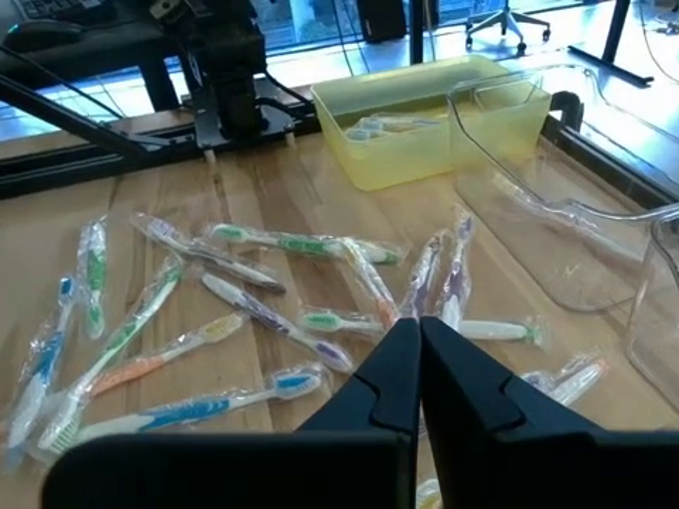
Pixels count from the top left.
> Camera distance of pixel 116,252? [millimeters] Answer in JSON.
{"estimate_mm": 477}
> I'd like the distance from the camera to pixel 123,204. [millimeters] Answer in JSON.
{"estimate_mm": 548}
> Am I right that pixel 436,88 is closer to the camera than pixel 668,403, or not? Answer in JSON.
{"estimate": false}
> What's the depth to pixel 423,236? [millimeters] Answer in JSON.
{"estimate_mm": 445}
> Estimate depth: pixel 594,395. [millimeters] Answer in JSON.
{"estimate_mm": 294}
